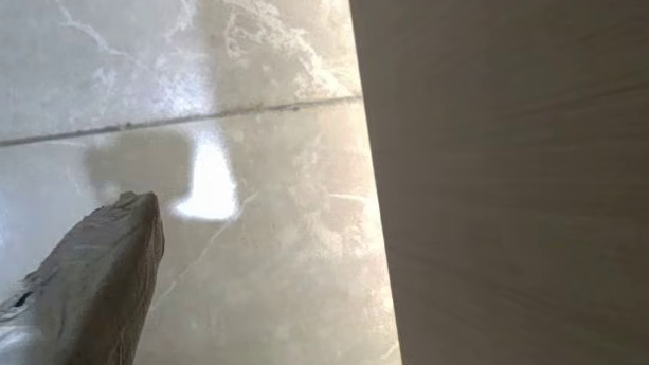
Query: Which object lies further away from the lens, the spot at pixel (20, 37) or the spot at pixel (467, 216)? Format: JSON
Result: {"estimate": "spot at pixel (20, 37)"}
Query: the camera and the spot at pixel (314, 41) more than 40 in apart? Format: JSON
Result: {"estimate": false}
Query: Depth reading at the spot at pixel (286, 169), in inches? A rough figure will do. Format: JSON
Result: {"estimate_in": 21}
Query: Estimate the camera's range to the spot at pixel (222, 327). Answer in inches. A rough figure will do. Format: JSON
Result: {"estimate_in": 21}
